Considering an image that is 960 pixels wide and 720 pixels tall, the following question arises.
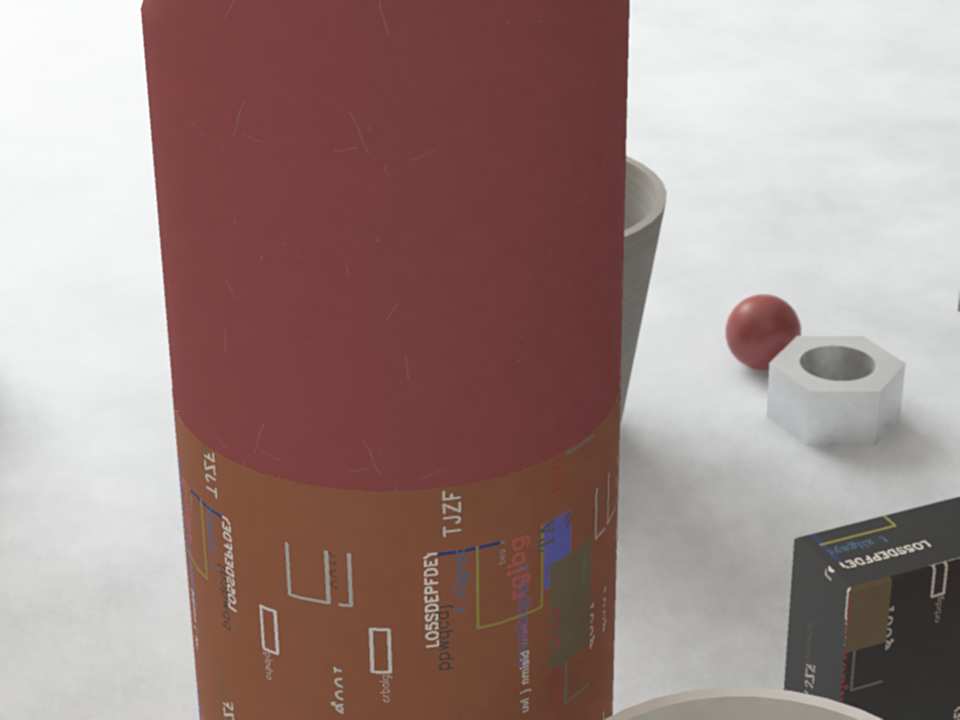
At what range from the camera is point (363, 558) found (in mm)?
402

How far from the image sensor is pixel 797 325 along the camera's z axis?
750 millimetres

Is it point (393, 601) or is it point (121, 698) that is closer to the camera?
point (393, 601)

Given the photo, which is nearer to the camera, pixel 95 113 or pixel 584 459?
pixel 584 459

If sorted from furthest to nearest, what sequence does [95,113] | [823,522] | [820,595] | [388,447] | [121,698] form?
[95,113] → [823,522] → [121,698] → [820,595] → [388,447]

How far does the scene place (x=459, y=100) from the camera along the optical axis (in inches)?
14.26

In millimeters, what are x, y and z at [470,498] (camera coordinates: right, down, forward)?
(-2, 25, 399)

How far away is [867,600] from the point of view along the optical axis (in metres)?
0.506

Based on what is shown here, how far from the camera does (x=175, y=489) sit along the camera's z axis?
694 mm

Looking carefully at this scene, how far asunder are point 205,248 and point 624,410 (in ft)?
1.195

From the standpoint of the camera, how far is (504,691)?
1.384 ft

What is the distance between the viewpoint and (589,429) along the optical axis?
0.412 metres

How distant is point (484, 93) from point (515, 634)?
11.0 cm

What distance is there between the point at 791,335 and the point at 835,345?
2.0 cm

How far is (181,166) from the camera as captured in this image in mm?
385

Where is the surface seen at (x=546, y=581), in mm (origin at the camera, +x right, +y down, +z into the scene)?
(13, 42, 417)
